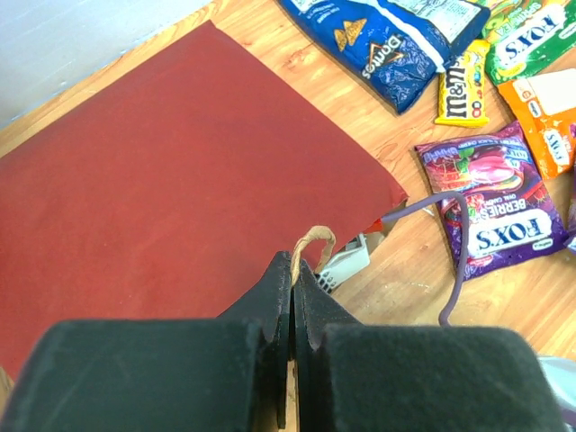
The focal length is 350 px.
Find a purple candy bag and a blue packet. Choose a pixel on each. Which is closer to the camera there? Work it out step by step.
Purple candy bag: pixel (517, 227), depth ≈ 38.5 cm
Blue packet: pixel (394, 42), depth ≈ 42.6 cm
Comparison: 38.5 < 42.6
Closer to the camera: purple candy bag
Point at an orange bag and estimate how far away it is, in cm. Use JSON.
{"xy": [541, 101], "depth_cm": 43.6}
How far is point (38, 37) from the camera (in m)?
0.38
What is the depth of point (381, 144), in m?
0.44
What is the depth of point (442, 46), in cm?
42.9
